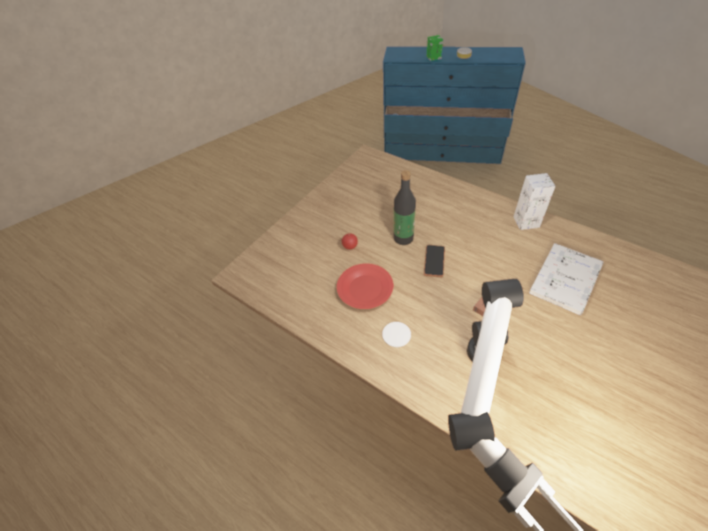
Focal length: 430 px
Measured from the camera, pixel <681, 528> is 0.97 m away.
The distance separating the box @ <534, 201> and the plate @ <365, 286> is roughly 0.65 m.
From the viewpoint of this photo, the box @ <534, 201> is 1.48 m away.
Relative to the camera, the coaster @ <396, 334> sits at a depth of 1.33 m.
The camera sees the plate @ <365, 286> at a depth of 1.46 m.
